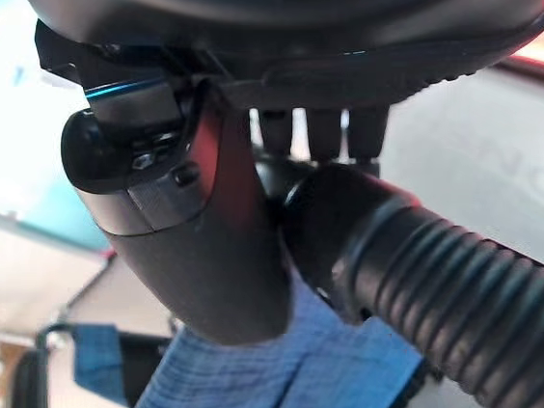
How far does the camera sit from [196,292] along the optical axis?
3.07 inches

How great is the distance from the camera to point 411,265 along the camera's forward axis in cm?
6.6

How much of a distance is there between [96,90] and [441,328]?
80 mm

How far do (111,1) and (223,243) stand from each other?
5.0cm

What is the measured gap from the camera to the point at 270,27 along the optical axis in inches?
1.68

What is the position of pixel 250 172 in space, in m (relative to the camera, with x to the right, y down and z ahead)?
(-0.006, -0.008, 0.075)

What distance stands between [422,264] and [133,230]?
63 millimetres

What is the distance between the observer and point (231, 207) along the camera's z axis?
70mm

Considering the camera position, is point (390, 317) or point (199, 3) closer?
point (199, 3)

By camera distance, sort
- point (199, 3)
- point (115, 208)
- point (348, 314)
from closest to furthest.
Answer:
point (199, 3)
point (115, 208)
point (348, 314)

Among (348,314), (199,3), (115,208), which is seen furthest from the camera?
(348,314)

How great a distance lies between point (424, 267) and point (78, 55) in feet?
0.254

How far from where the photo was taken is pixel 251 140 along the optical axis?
0.246ft

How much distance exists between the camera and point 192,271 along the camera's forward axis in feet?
0.240

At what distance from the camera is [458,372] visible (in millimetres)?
59

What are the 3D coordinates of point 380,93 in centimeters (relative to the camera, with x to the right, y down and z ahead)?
(2.3, -2.3, 6.0)

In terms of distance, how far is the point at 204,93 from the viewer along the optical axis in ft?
0.179

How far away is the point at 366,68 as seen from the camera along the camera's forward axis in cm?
5.3

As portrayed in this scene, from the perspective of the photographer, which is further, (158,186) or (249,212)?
(249,212)

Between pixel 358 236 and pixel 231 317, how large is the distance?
0.043m

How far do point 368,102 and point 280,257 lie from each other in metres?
0.055

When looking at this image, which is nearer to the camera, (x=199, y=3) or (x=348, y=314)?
(x=199, y=3)

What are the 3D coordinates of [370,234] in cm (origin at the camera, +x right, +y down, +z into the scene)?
(2.6, 0.8, 7.5)
